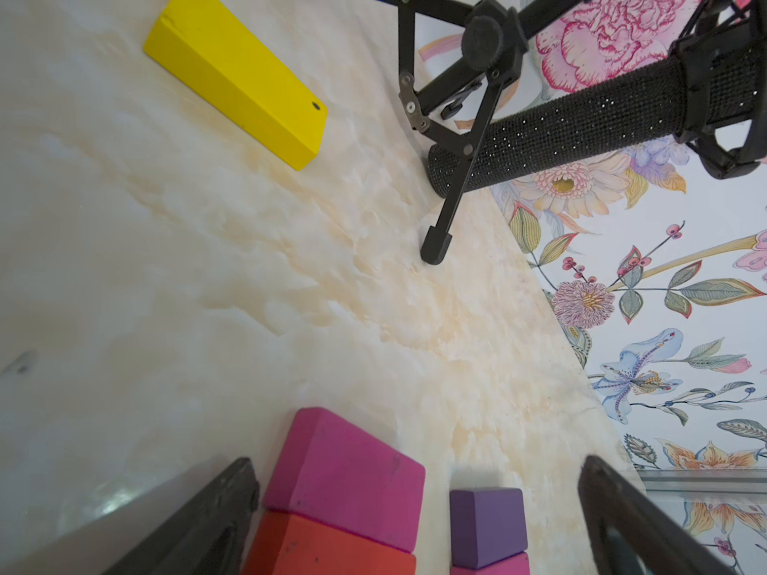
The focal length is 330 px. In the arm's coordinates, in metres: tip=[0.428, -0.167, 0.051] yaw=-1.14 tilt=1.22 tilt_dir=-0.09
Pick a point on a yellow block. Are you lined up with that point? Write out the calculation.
Yellow block: at (202, 44)
Spot straight below the gripper: (348, 476)
Error right in the image: about -0.080 m
Error up in the image: about 0.119 m
Image right, in the arm's axes = (cos(yaw), sin(yaw)) = (cos(-1.14), sin(-1.14)) = (0.418, -0.909)
Image up, in the arm's axes = (-sin(yaw), cos(yaw)) = (0.909, 0.418)
Move = error right * image right + error up * image up = -0.080 * (0.418, -0.909) + 0.119 * (0.909, 0.418) = (0.075, 0.122) m
Target = tip + move = (0.428, -0.167) + (0.075, 0.122) = (0.503, -0.045) m
Distance to move = sqrt(0.075^2 + 0.122^2) = 0.143 m
Lined up (within 0.02 m)? 0.143 >= 0.02, so no
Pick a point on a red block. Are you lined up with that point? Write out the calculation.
Red block: at (303, 556)
Spot straight below the gripper: (348, 476)
Error right in the image: about -0.014 m
Error up in the image: about -0.019 m
Image right, in the arm's axes = (cos(yaw), sin(yaw)) = (cos(-1.14), sin(-1.14)) = (0.418, -0.909)
Image up, in the arm's axes = (-sin(yaw), cos(yaw)) = (0.909, 0.418)
Move = error right * image right + error up * image up = -0.014 * (0.418, -0.909) + (-0.019) * (0.909, 0.418) = (-0.023, 0.005) m
Target = tip + move = (0.428, -0.167) + (-0.023, 0.005) = (0.405, -0.162) m
Distance to move = sqrt((-0.023)^2 + 0.005^2) = 0.024 m
Lined up (within 0.02 m)? 0.024 >= 0.02, so no
